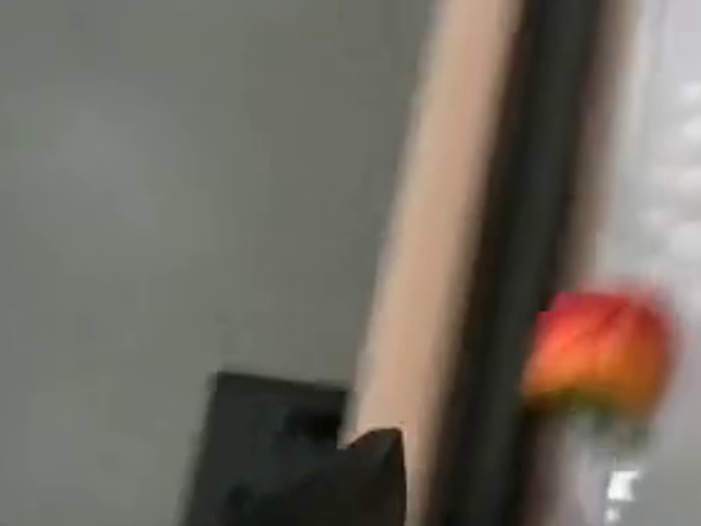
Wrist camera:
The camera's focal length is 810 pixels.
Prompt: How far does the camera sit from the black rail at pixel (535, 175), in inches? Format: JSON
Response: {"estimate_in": 7.2}

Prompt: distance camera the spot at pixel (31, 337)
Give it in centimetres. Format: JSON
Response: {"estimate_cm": 136.5}

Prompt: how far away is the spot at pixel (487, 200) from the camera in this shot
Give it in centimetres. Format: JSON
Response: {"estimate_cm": 19.0}

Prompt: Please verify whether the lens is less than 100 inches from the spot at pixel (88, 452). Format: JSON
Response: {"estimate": true}

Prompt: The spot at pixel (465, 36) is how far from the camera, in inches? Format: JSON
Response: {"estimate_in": 8.4}

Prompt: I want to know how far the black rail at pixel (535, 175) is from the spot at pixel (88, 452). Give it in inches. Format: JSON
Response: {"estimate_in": 47.6}

